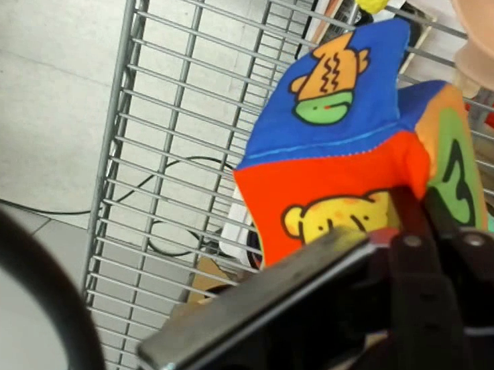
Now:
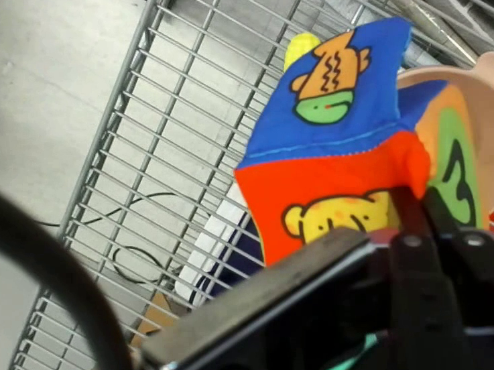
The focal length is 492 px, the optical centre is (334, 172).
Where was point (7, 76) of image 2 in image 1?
out of view
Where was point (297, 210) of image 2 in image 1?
moved
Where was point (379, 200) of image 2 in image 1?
moved
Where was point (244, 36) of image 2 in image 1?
out of view
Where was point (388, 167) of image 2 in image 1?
moved
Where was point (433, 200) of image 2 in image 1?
on the gripper
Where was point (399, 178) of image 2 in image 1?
moved
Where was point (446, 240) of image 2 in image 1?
on the gripper
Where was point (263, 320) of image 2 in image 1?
on the gripper
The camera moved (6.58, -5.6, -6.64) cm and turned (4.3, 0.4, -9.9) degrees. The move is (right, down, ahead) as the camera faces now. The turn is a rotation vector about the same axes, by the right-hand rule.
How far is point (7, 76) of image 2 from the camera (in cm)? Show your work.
Same point in image 1: out of view, so can't triangulate
Estimated depth ≈ 119.0 cm
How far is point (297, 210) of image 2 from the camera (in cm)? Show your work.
Same point in image 1: it moved, so can't triangulate
Estimated depth ≈ 18.5 cm
